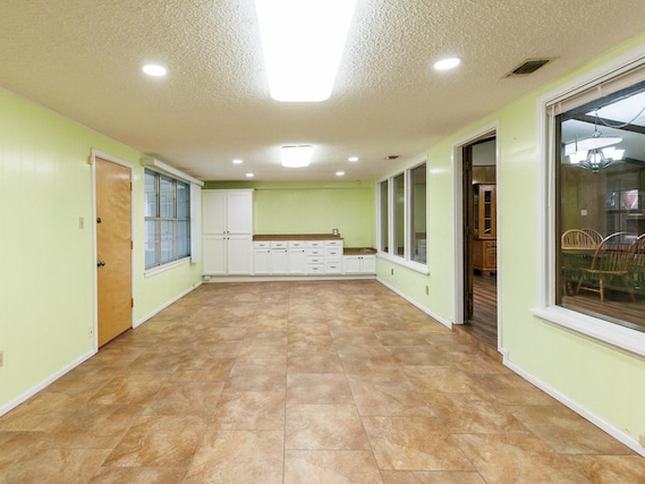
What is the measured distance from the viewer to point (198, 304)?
5.21 m

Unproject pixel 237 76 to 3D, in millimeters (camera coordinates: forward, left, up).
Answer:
(2158, 549, 1064)

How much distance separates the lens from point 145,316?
14.3 ft

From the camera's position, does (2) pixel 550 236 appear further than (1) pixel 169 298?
No

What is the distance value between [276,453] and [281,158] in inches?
147

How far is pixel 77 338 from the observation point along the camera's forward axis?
298 centimetres

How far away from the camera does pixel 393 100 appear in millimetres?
2640

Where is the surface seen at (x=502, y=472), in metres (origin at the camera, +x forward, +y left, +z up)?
(1.68, -0.88, -1.13)

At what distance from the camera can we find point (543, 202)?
2478 millimetres

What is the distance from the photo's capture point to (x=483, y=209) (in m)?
7.24

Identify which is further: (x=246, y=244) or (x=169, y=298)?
(x=246, y=244)

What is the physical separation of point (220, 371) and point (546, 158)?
119 inches

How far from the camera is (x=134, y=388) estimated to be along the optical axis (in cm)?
252

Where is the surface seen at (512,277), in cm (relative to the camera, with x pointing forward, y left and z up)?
(287, -159, -29)

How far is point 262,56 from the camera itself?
1928 mm

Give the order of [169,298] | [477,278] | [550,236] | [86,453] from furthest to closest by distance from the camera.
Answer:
1. [477,278]
2. [169,298]
3. [550,236]
4. [86,453]

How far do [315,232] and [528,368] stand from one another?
5543mm

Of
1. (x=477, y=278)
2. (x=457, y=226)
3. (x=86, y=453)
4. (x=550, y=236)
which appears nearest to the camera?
(x=86, y=453)

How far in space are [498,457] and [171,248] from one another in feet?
17.3

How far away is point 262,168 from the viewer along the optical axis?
18.5 feet

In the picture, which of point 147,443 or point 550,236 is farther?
point 550,236

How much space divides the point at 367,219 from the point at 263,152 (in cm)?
391

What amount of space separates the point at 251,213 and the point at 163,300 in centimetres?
264
